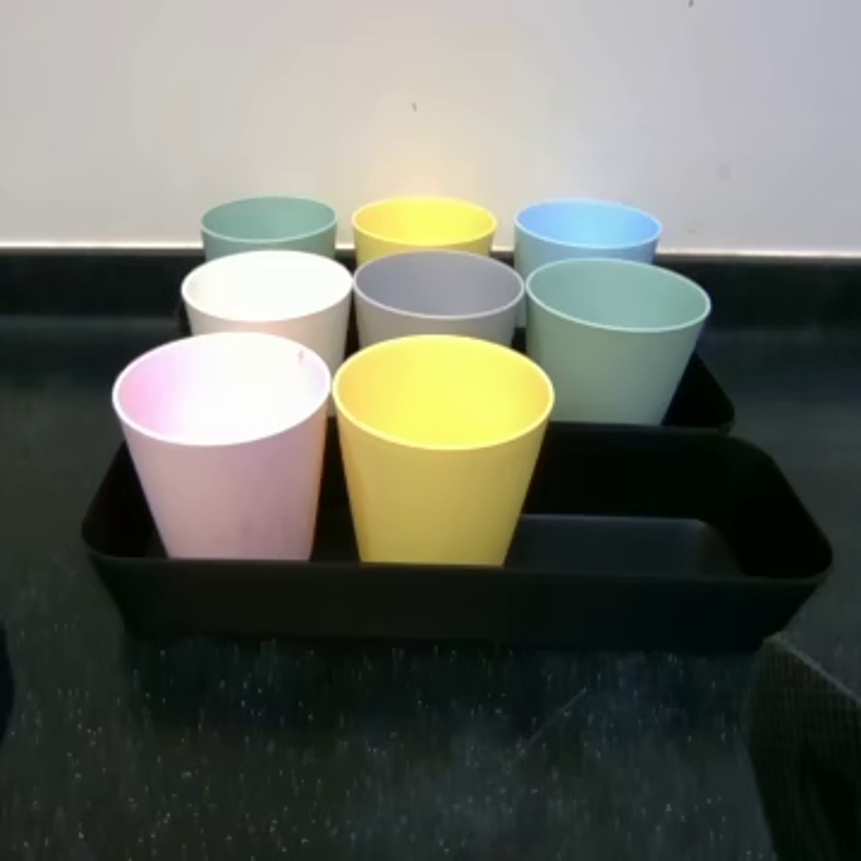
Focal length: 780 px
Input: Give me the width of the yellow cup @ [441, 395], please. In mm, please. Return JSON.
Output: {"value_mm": 65}
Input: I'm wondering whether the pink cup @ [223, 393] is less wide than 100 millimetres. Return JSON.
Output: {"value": true}
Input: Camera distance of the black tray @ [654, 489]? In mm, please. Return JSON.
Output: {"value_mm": 338}
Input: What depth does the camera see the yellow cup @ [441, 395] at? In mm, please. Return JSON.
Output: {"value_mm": 309}
